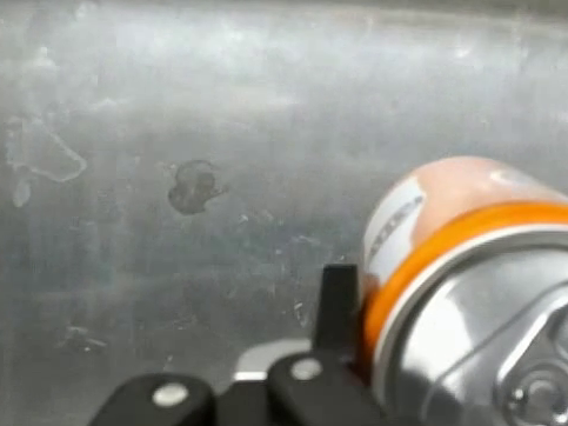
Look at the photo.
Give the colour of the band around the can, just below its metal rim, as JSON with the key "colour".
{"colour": "orange"}
How much extra depth does the surface at (291, 20) have over the surface at (435, 195)?
16.5 cm.
Let me check the distance from the surface at (68, 421) to the surface at (341, 374).
28.6 cm.
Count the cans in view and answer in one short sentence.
There is one can in view.
Determine the distance from the surface at (291, 20) to the can seen at (547, 367).
23.3 cm.
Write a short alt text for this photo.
A drink can lies beside a black robotic gripper on a scuffed grey metal surface.
